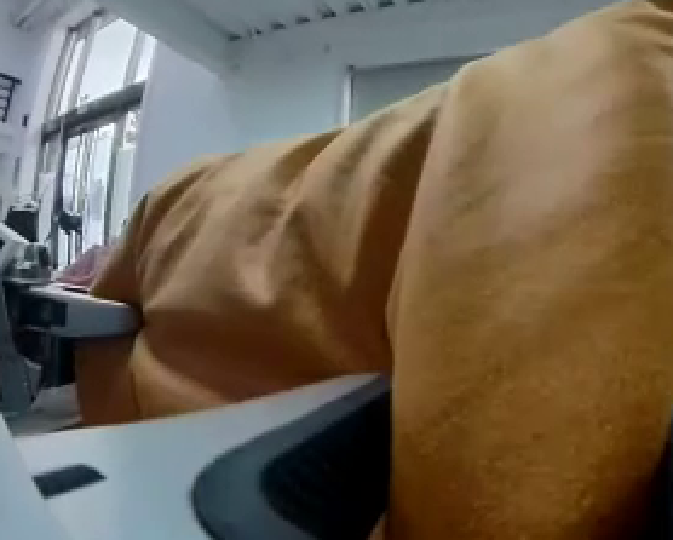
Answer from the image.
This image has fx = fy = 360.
Q1. From where this photo was taken, how far away is the surface at (449, 66)?
a. 2.50 m
b. 4.35 m
A1. a

Q2. Would the surface at (260, 81) be more than 2 m from the camera in this shot?
a. Yes
b. No
A2. a

Q3. Estimate the real-world distance between the surface at (424, 1) and the surface at (398, 3).
a. 0.21 m
b. 0.10 m
A3. a

